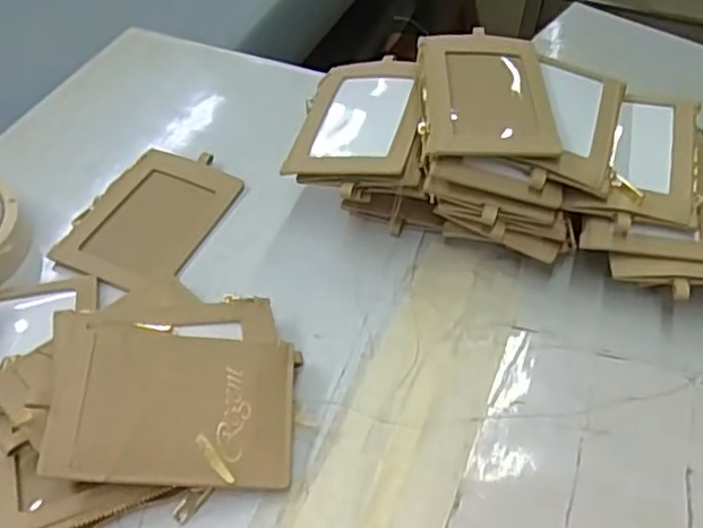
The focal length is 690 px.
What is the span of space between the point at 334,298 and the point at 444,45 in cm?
17.0

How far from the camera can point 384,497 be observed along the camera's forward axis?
32.7cm

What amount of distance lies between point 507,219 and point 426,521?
6.60 inches

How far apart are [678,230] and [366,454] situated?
0.209 meters

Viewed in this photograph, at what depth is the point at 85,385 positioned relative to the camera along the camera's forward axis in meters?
0.322

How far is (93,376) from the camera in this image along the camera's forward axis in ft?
1.064

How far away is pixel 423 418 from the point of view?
0.355 meters

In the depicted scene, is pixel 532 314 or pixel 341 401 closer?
pixel 341 401

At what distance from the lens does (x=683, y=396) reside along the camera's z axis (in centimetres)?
36.0

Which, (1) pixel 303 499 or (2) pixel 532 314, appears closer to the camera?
(1) pixel 303 499

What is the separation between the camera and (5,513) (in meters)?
0.310

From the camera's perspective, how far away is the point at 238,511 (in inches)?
12.72

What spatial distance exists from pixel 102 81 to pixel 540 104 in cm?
34.1

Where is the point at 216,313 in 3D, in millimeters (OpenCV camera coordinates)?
(-72, 26, 371)

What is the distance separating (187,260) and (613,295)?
0.846ft

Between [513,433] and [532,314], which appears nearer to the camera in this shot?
[513,433]

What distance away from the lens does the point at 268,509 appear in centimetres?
32.3

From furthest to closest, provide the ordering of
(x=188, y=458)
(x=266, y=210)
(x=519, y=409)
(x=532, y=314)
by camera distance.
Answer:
(x=266, y=210) → (x=532, y=314) → (x=519, y=409) → (x=188, y=458)

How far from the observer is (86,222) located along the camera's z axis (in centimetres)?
43.4

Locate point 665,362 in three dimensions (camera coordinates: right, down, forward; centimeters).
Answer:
(17.2, 5.4, 37.7)

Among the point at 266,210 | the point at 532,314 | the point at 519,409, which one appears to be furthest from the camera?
the point at 266,210

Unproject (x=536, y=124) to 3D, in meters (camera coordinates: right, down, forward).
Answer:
(0.102, -0.077, 0.381)

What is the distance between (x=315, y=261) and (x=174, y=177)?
0.116m
